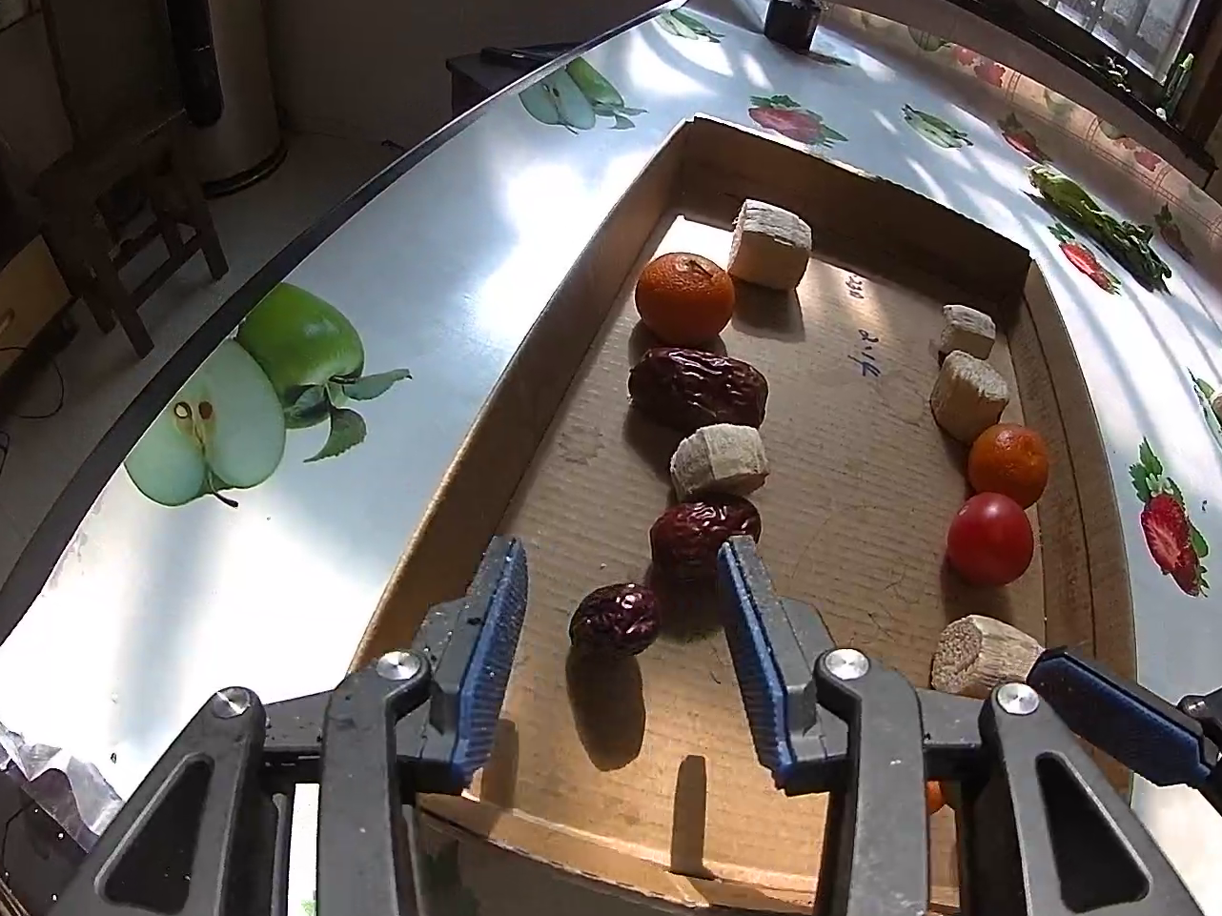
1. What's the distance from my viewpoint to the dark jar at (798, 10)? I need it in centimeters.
50.5 cm.
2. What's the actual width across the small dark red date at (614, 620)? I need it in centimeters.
I'd say 2.0 cm.
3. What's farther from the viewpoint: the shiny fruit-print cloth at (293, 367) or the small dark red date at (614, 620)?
The shiny fruit-print cloth is deeper.
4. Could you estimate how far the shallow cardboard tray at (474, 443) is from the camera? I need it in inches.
Close to 5.5 in.
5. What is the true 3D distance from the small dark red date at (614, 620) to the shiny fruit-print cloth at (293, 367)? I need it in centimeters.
About 13.0 cm.
